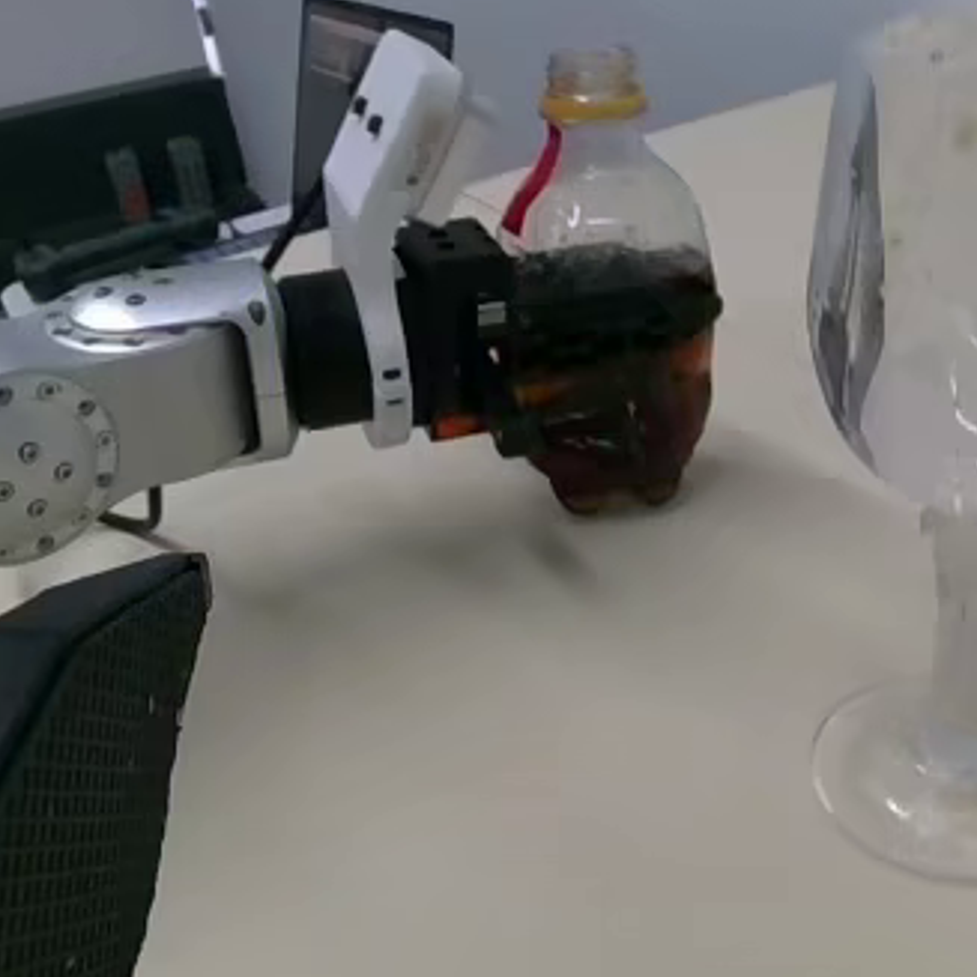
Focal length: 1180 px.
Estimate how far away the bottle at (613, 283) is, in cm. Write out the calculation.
True size ≈ 15.0 cm
Endpoints: (596, 52), (629, 499)
Size in pixels = √((629 - 596)² + (499 - 52)²) = 448 px
Depth = focal length × true size / size in pixels = 1180 × 15.0 / 448 = 39.5 cm
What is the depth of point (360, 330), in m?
0.360
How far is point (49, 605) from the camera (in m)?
0.084
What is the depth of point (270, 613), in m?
0.401
